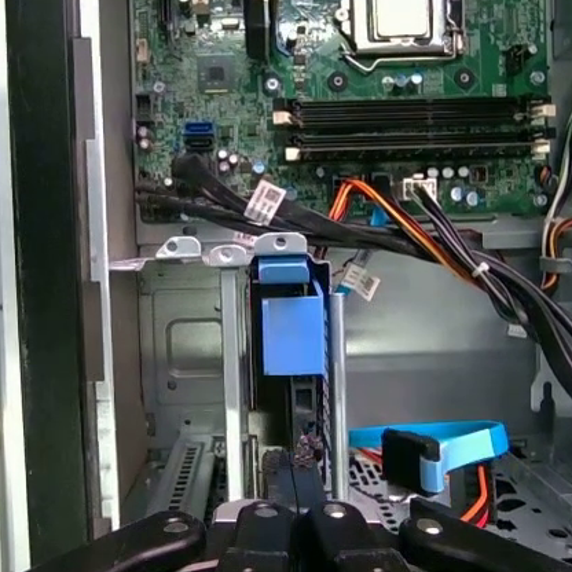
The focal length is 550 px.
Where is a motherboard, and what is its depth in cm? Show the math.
Position in the image: (314, 55)
Endpoints: (135, 70), (546, 70)
Size in the image = 546 - 135 = 411 px
Real size: about 24.3 cm
Distance = focal length * real size / size in the image = 550 * 24.3 / 411 = 32.5 cm
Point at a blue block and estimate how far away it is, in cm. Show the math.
Position in the image: (294, 337)
Endpoints: (292, 297), (295, 375)
Size in the image = sqrt((295 - 292)^2 + (375 - 297)^2) = 78 px
Real size: about 2.6 cm
Distance = focal length * real size / size in the image = 550 * 2.6 / 78 = 18.3 cm
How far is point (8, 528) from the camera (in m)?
0.344
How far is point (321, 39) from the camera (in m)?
0.319
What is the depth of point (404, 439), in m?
0.144
